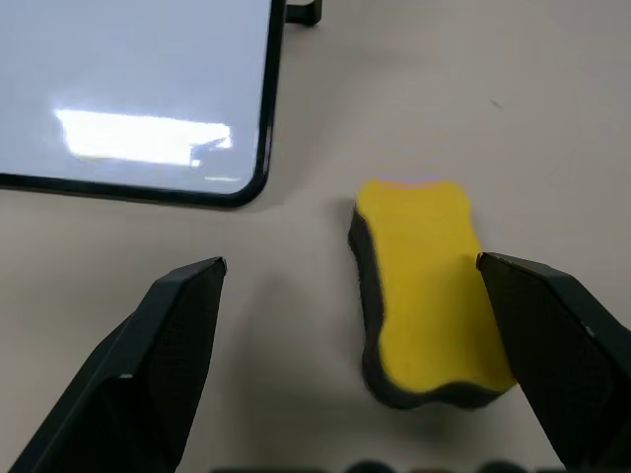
<question>The spot at pixel <346, 318> is how far from the camera?</question>
<answer>I'd say 11 cm.</answer>
<question>How much distance separates the camera from the spot at pixel <501, 295>?</question>
<answer>I'd estimate 9 cm.</answer>
<question>Say the depth of the spot at pixel <209, 288>.</question>
<answer>9 cm or so.</answer>
